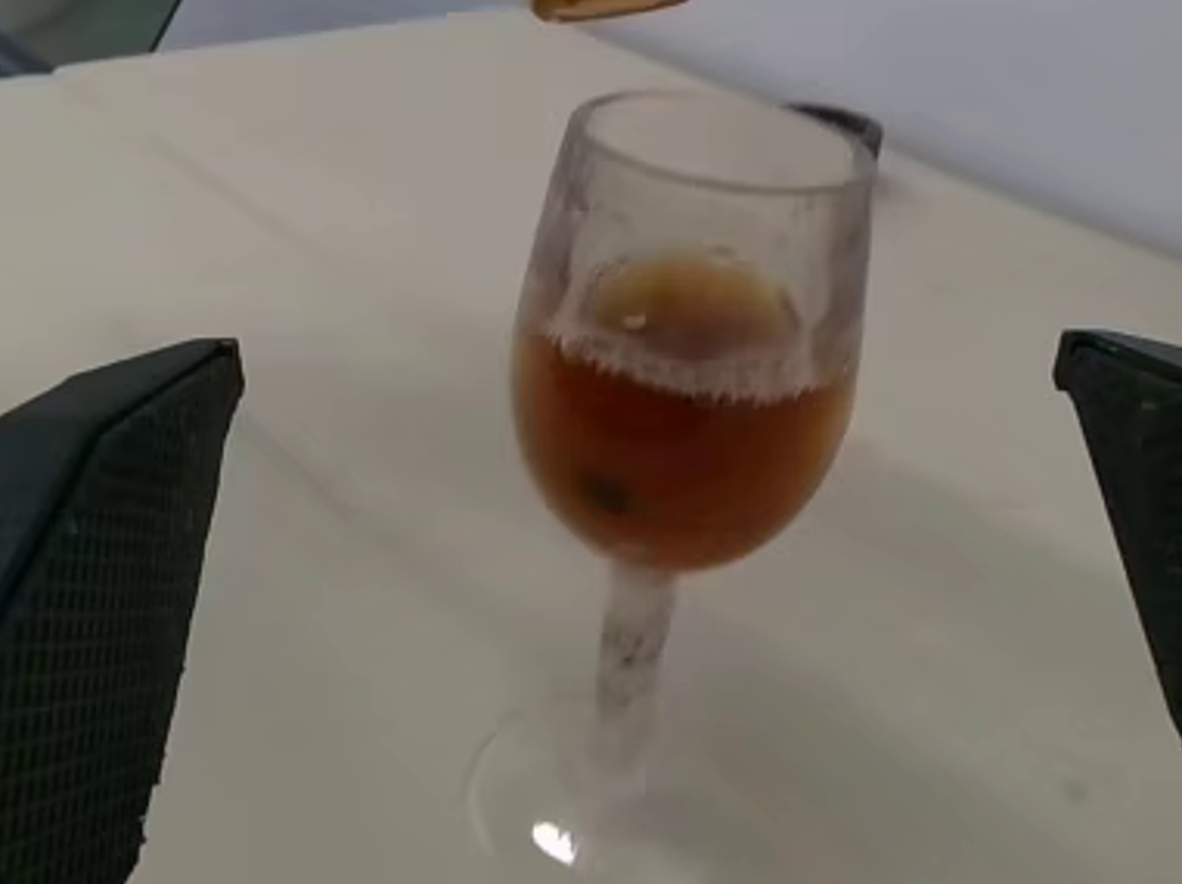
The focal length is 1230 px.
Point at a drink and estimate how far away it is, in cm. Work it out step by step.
Position in the image: (680, 423)
Opposite edges: (556, 508), (798, 314)
Size in pixels = √((798 − 556)² + (508 − 314)²) = 310 px
Real size ≈ 5.9 cm
Distance from the camera = focal length × real size / size in pixels = 1230 × 5.9 / 310 = 23.4 cm
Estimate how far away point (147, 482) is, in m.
0.082
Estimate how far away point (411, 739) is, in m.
0.326
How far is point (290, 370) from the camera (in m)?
0.479
